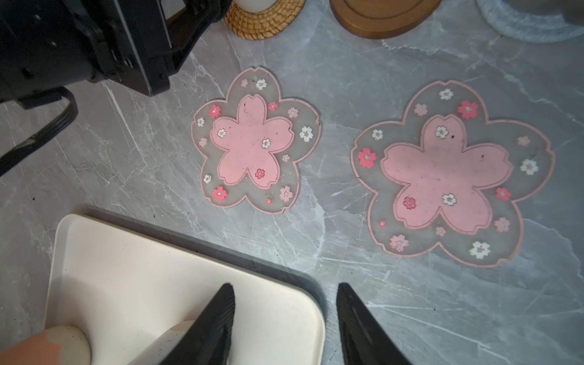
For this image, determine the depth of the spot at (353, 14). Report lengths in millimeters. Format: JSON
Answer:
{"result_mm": 199}
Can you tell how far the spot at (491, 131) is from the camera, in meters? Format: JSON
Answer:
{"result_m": 0.176}
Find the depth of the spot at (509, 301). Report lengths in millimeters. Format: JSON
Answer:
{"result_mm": 172}
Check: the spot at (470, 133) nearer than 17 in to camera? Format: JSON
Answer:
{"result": true}
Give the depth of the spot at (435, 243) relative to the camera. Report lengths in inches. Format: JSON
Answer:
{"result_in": 7.3}
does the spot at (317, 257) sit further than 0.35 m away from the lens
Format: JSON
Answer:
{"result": false}
